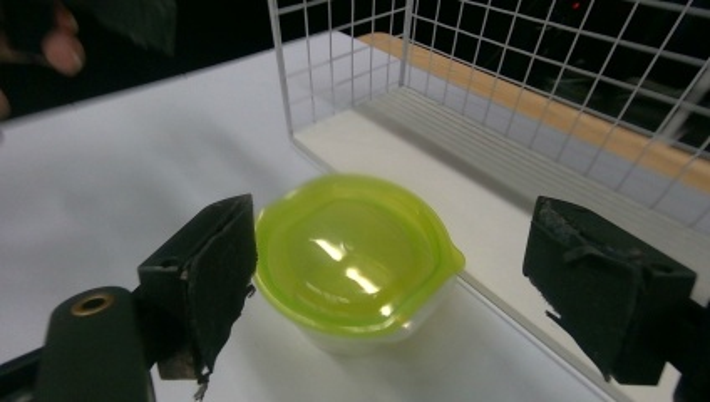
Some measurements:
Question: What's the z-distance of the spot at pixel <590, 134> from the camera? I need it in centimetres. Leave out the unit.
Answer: 38.3

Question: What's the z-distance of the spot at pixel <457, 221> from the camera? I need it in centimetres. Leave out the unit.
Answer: 26.8

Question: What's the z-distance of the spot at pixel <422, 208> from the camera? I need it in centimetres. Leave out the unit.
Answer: 20.7

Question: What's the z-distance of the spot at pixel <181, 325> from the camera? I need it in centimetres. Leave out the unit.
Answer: 6.4

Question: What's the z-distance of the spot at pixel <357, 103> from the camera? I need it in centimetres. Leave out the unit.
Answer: 39.1

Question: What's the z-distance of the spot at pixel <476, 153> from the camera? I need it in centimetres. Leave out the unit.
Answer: 32.7

